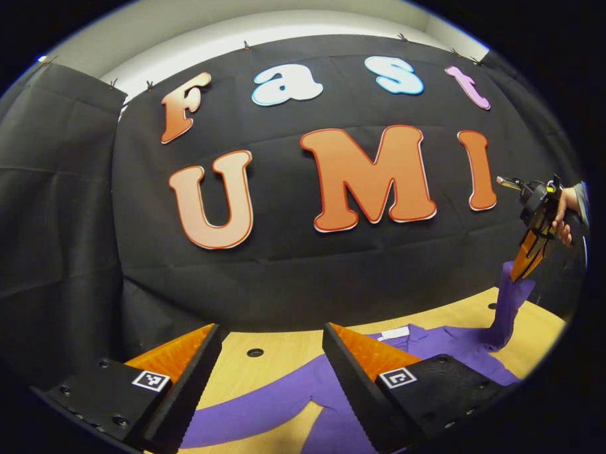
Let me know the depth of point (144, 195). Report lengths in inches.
26.5 inches
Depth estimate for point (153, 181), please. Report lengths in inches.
26.5 inches
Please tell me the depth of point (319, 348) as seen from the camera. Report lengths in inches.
22.2 inches
